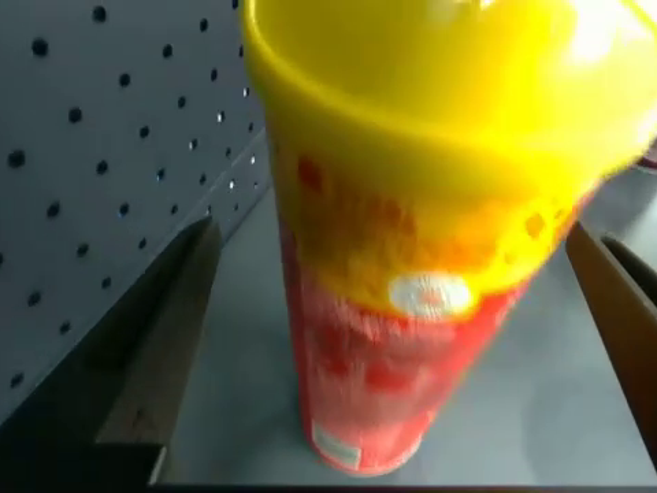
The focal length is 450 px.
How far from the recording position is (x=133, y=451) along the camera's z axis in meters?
0.07

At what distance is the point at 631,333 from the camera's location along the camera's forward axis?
0.09m

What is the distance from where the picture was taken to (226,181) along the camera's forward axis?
0.936 ft

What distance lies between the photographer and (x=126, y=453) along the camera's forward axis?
66 millimetres

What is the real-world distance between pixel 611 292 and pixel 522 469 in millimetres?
156

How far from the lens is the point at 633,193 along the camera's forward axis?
331mm

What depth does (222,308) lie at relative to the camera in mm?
272

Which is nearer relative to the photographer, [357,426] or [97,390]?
[97,390]

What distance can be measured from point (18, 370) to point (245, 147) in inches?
6.75

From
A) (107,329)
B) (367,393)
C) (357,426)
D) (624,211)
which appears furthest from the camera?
(624,211)

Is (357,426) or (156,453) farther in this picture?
(357,426)

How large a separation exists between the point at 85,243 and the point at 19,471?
0.15 m

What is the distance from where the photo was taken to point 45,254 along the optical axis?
0.19m

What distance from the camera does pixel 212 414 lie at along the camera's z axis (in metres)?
0.23

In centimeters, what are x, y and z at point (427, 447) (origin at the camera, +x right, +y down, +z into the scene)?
(5.0, 10.2, 22.2)

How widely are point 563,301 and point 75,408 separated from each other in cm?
27.4

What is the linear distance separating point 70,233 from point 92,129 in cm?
4.4

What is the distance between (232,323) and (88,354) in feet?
0.61

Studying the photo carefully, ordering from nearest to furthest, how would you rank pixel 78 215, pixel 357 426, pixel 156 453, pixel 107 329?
pixel 156 453 → pixel 107 329 → pixel 357 426 → pixel 78 215

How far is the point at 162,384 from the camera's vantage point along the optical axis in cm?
9.0

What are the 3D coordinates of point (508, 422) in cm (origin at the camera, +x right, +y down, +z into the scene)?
(9.5, 9.3, 22.8)

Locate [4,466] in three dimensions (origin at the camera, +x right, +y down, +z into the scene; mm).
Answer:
(-45, 31, 65)

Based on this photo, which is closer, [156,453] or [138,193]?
[156,453]
